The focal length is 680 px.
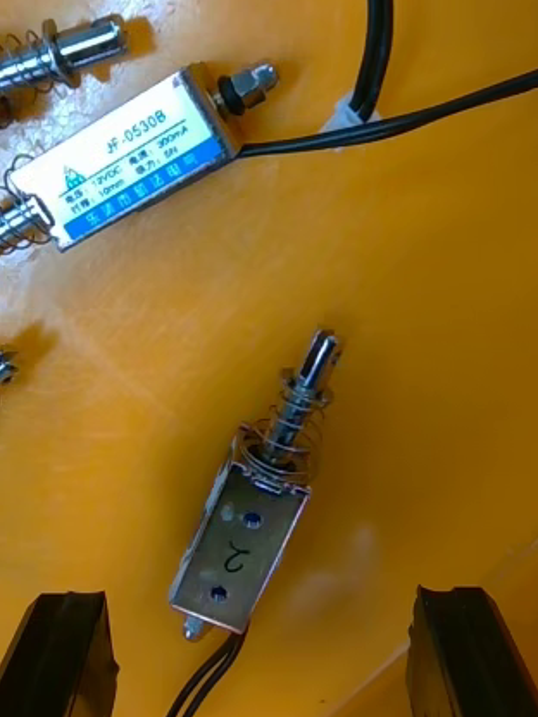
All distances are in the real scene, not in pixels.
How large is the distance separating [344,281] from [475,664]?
2.22 inches

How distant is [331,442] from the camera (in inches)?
4.73

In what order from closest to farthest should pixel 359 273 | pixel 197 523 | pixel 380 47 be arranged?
pixel 380 47 < pixel 359 273 < pixel 197 523

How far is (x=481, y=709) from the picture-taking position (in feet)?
0.269

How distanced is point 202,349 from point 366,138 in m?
0.045

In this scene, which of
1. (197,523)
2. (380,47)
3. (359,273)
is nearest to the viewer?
(380,47)

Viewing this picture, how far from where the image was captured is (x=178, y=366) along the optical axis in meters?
0.117

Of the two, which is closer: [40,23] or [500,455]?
[40,23]

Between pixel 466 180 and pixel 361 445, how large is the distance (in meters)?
0.048

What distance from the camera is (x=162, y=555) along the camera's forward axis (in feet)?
0.433

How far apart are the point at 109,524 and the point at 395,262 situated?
0.236 feet

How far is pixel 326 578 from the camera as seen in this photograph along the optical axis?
0.131 metres

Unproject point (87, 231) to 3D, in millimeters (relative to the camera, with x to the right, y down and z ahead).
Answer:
(-26, -18, 94)

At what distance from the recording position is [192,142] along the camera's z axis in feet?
0.288

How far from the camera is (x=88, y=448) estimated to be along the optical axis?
124mm

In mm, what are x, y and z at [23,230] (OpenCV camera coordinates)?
(-37, -19, 100)

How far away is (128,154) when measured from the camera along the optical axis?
3.50 inches

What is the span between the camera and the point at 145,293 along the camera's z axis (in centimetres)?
11.3

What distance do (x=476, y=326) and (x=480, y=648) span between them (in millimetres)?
47

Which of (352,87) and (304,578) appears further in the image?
(304,578)

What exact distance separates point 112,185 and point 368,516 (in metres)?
0.073

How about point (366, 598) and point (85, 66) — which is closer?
point (85, 66)

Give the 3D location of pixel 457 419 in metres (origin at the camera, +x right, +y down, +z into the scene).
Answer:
(0.032, 0.010, 0.117)
